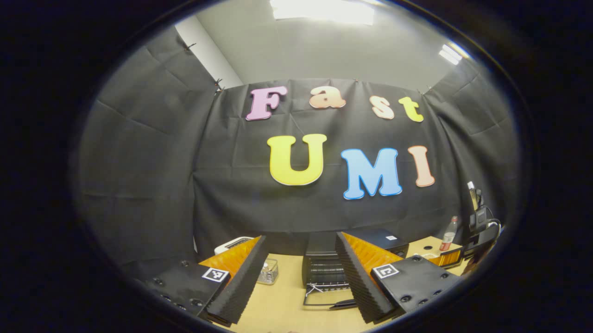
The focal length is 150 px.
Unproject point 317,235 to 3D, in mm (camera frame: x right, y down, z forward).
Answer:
(89, 318, 564)

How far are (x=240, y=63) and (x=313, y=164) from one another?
2.425m

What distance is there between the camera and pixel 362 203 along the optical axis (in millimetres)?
737

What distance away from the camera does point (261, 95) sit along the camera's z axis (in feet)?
3.450

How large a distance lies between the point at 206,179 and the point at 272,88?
95.7 centimetres

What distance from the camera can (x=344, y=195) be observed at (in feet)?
2.490

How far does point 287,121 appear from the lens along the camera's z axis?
935mm

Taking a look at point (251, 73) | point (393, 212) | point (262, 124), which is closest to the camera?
point (393, 212)

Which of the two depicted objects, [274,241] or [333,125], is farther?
[333,125]

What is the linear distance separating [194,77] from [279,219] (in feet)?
4.671

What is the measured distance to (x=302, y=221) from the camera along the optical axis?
2.442ft

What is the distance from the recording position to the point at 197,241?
2.339 ft

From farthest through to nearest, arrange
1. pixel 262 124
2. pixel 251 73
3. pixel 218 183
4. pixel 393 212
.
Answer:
pixel 251 73 → pixel 262 124 → pixel 218 183 → pixel 393 212

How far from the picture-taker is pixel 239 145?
90.5 cm

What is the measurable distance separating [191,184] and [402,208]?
1.289 meters

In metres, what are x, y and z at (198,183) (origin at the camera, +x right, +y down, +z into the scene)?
(-0.619, 0.105, 0.792)

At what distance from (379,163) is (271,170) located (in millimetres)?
641

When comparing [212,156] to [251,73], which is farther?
[251,73]

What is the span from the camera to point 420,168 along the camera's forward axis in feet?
2.417

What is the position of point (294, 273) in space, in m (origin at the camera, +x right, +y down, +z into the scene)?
(-0.009, 0.531, 0.512)

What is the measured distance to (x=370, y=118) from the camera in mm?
883

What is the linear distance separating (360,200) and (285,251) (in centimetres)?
52.9

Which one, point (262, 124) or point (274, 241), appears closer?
point (274, 241)
